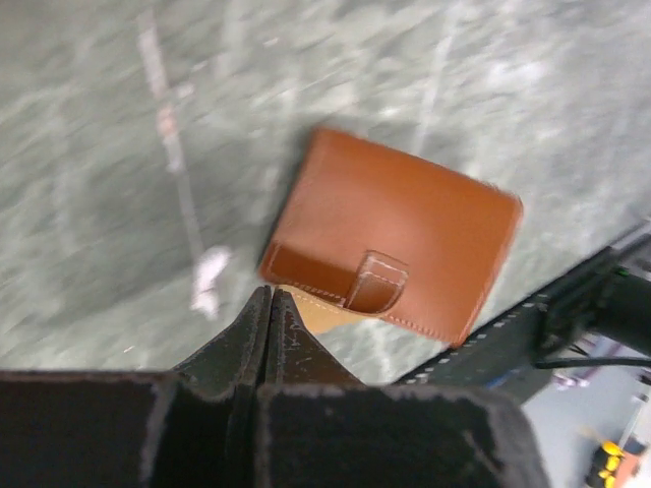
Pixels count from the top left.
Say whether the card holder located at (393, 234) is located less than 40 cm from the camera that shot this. Yes.
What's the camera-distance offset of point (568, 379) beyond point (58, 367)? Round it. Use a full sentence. From the camera, point (568, 379) is more distant than point (58, 367) by 32 cm.
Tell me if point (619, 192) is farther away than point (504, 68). Yes.
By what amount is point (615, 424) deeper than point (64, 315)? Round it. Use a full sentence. With point (64, 315) set to zero depth, point (615, 424) sits at 56 cm.
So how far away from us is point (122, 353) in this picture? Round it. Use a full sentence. The estimated depth of point (122, 353) from the camera is 16 cm.
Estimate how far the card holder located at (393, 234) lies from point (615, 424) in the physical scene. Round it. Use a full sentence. The card holder located at (393, 234) lies at a distance from point (615, 424) of about 72 cm.
